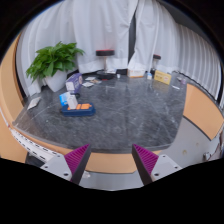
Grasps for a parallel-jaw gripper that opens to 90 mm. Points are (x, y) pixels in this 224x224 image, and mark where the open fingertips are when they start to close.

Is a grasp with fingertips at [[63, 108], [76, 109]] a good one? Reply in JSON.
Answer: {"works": false, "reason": "misses"}

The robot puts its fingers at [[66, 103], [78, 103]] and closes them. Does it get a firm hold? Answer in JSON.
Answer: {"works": true}

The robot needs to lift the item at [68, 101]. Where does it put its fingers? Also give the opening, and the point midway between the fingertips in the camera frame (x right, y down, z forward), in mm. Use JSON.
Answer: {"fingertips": [[66, 103], [78, 103]], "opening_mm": 70, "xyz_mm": [-187, -40, 382]}

